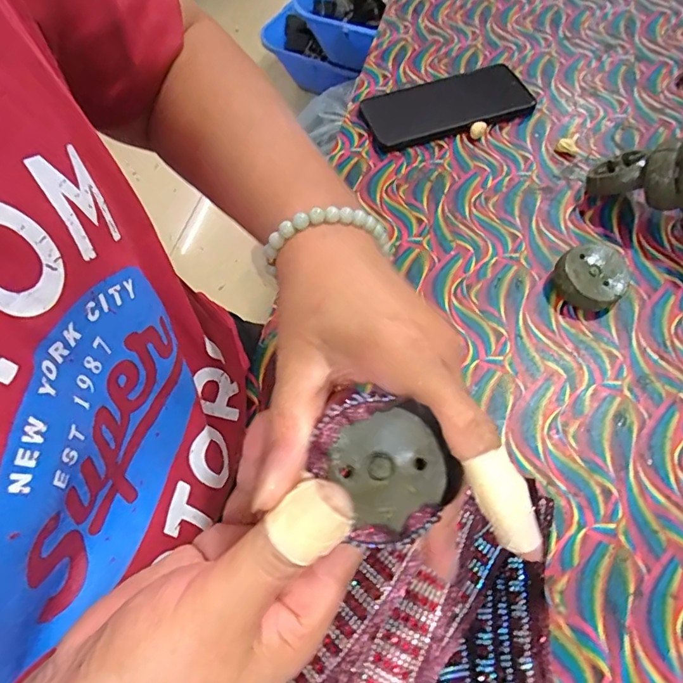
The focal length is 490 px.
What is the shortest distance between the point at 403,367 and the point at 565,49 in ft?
1.831

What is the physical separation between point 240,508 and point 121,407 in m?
0.075

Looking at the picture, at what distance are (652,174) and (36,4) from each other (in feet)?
1.343

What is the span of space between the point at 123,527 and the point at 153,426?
0.051 m

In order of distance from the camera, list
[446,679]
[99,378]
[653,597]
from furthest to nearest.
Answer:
[653,597] → [446,679] → [99,378]

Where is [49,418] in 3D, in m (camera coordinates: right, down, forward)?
(-0.112, 0.029, 0.189)

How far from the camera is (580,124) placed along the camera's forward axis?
49.1 centimetres

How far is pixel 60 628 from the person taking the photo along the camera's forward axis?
213mm

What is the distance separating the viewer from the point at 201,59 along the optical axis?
298 millimetres

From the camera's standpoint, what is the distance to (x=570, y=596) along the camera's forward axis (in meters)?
0.287

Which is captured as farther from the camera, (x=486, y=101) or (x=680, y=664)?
(x=486, y=101)

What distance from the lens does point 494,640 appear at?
9.97 inches

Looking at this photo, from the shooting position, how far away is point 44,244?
7.53 inches

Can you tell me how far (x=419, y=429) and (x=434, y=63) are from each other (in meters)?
0.518

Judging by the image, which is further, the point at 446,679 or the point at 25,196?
the point at 446,679

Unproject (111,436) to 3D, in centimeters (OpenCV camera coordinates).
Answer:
(-10.8, 4.5, 23.2)

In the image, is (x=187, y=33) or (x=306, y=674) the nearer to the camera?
(x=306, y=674)

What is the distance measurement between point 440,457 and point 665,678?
0.216 meters

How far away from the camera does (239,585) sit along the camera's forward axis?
162mm

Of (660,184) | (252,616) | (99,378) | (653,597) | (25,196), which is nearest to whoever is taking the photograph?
(252,616)

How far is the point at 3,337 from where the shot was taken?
6.86 inches

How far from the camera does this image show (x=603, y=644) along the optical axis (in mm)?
275

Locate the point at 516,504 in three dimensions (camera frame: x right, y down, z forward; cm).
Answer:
(5.9, 5.5, 16.6)
